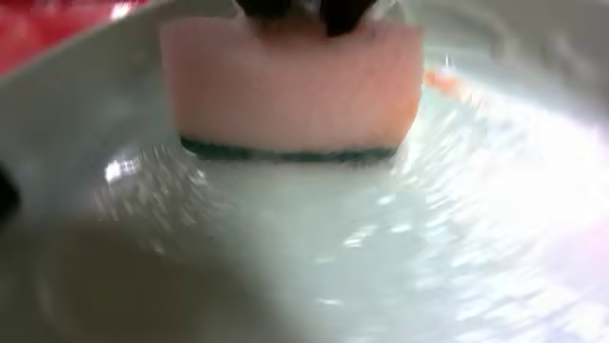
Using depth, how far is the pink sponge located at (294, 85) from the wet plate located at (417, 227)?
Approx. 4.5 cm
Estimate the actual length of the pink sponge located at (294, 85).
Approx. 7.0 cm
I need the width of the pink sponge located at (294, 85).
Approx. 3.0 cm
